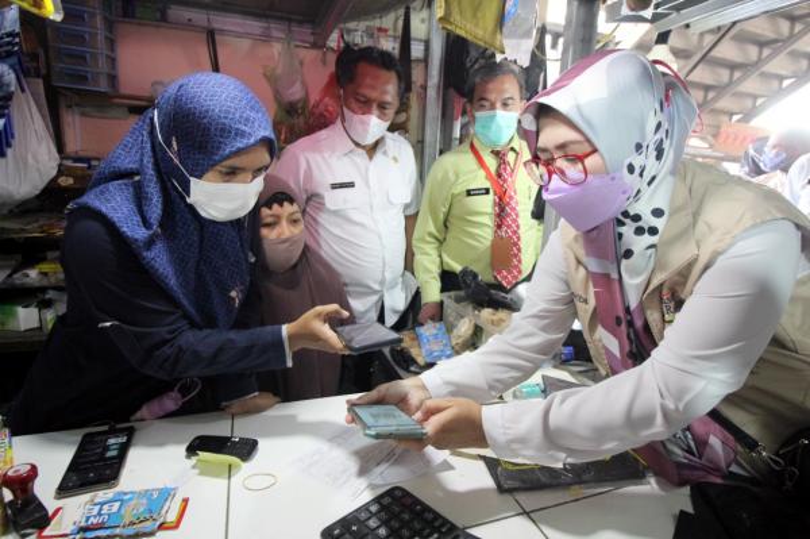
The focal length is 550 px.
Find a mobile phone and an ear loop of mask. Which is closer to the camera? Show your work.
Mobile phone: at (96, 462), depth ≈ 73.6 cm
Ear loop of mask: at (170, 156), depth ≈ 85.7 cm
Compare the depths: 73.6 < 85.7
Closer to the camera: mobile phone
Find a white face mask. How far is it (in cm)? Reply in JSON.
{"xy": [216, 193], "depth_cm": 86.5}
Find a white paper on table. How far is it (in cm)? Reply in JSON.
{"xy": [363, 462], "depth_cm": 75.8}
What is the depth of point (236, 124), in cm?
84.0
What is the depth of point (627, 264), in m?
0.73
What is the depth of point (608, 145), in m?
0.69
